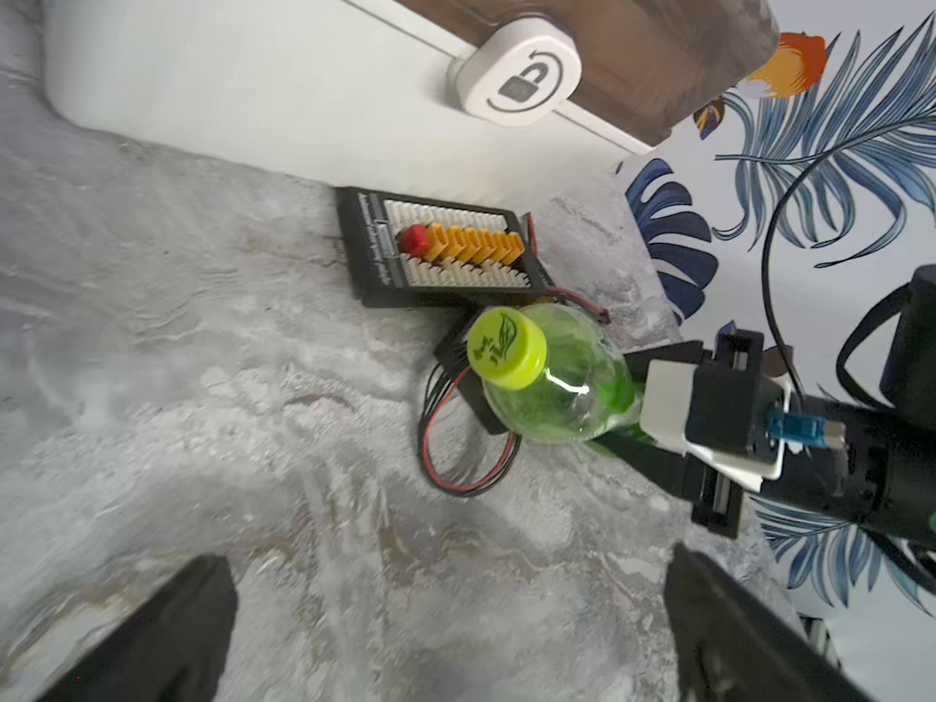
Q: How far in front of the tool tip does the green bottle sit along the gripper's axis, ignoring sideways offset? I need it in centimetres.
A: 12.7
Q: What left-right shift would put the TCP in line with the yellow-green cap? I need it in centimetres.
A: right 2.4
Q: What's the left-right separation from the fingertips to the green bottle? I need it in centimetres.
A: right 5.0
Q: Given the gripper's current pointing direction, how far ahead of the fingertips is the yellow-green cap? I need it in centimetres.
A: 13.3
